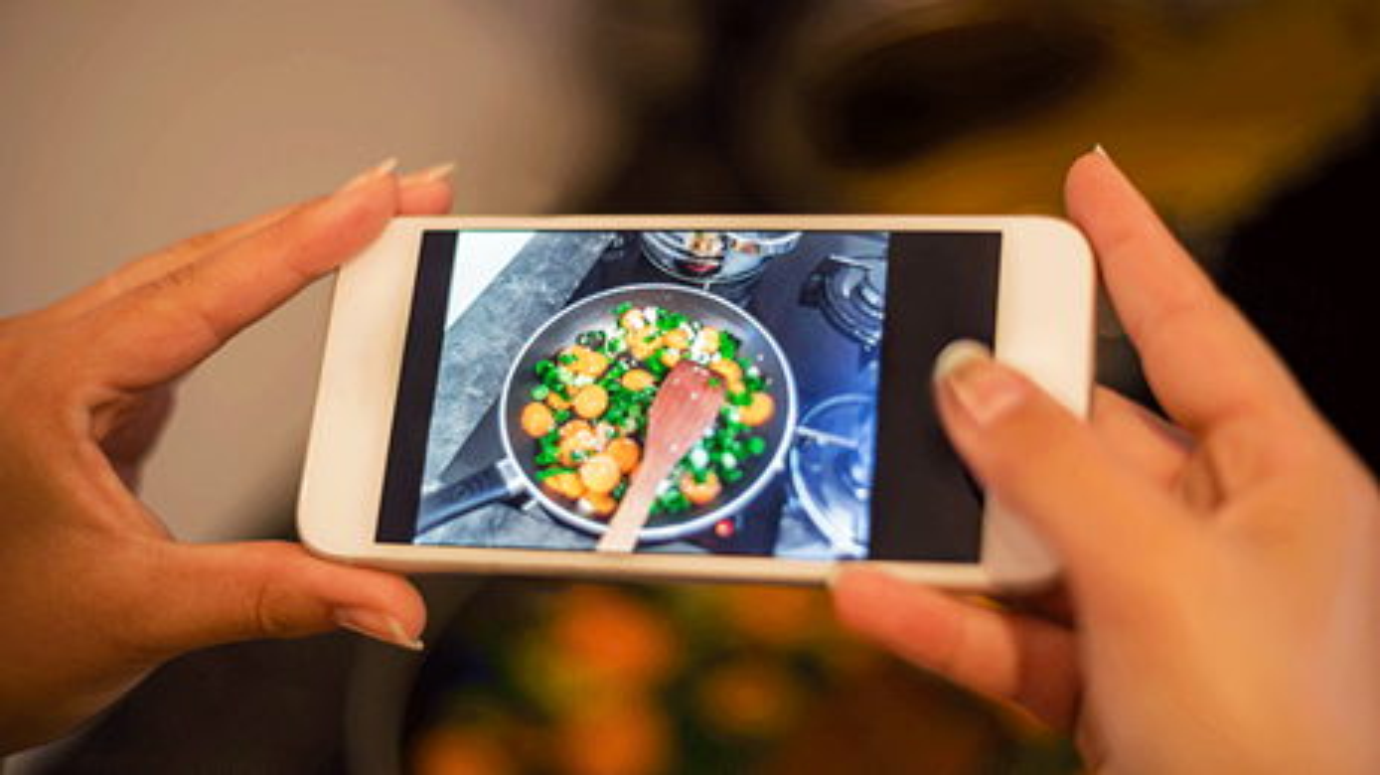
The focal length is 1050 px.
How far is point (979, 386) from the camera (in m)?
0.153
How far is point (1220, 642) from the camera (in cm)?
13.8
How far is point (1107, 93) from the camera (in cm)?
26.2
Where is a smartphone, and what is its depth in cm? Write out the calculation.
Position in the image: (585, 365)
Endpoints: (317, 412), (1086, 371)
Span in the image = √((1086 − 317)² + (412 − 371)²) = 770 px
Real span ≈ 13.4 cm
Distance = focal length × real span / span in the image = 1050 × 13.4 / 770 = 18.3 cm
